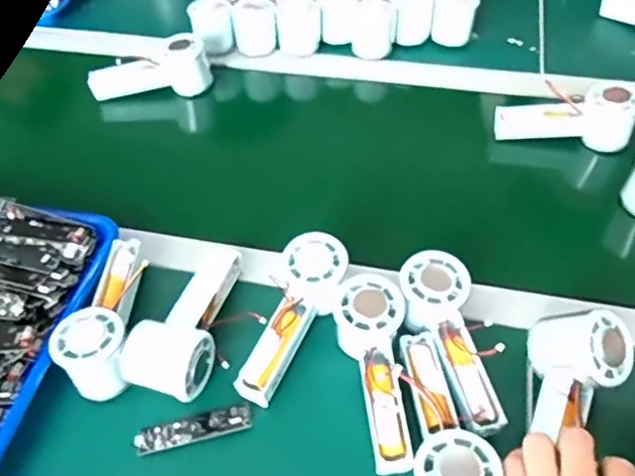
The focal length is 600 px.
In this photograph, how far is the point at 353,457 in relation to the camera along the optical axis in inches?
19.47

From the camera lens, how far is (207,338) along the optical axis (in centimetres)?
50.5

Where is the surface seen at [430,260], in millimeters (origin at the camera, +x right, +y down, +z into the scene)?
(97, 19, 521)

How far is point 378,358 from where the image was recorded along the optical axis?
0.50 metres

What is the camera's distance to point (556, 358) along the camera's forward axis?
473mm

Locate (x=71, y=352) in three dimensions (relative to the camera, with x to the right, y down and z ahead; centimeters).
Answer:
(-19.4, 9.1, 47.7)

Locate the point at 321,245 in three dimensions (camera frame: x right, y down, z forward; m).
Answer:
(0.004, 0.007, 0.536)

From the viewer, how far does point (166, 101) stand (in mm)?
797

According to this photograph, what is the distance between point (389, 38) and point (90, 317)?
0.54 m

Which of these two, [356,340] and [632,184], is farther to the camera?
[632,184]

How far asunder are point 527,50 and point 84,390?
2.245ft

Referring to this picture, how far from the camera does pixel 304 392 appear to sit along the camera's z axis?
1.701 ft

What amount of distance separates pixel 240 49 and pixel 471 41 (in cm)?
31.9

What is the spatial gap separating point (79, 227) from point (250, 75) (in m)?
0.36

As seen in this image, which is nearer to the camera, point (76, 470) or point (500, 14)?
point (76, 470)

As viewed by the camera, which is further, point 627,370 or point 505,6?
point 505,6

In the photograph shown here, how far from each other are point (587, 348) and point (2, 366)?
18.45 inches

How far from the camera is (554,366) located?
0.47m

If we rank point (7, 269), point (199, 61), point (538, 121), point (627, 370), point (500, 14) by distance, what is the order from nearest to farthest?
point (627, 370) → point (7, 269) → point (538, 121) → point (199, 61) → point (500, 14)

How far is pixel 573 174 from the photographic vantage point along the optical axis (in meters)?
0.73

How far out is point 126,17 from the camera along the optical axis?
0.95m

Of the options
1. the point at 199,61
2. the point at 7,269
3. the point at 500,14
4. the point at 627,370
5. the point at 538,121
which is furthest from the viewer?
the point at 500,14

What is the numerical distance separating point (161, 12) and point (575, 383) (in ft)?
2.74
